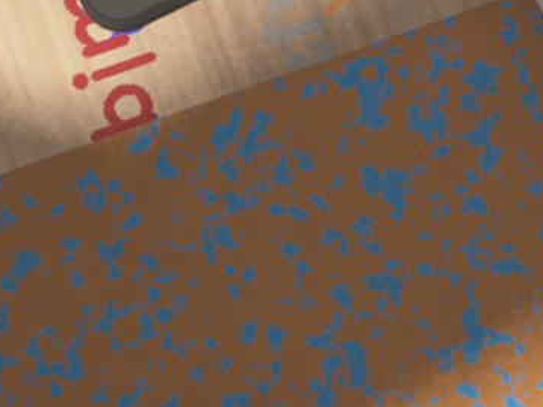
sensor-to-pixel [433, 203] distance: 0.520 m
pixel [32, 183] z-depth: 0.524 m
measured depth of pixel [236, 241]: 0.520 m
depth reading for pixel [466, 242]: 0.518 m
